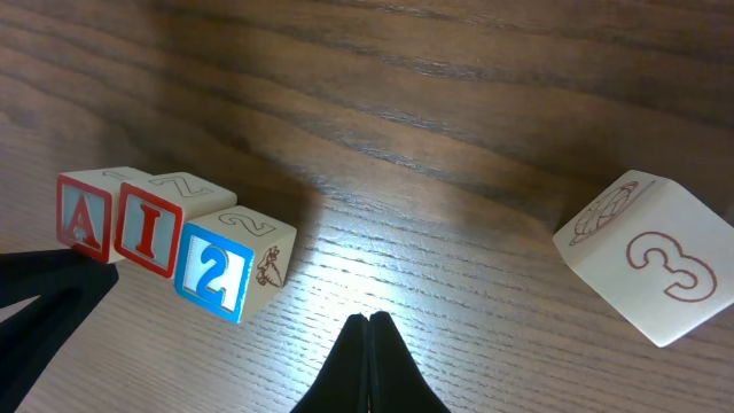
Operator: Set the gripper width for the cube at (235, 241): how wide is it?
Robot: roughly 4.1 cm
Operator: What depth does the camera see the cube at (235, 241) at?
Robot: roughly 12.3 cm
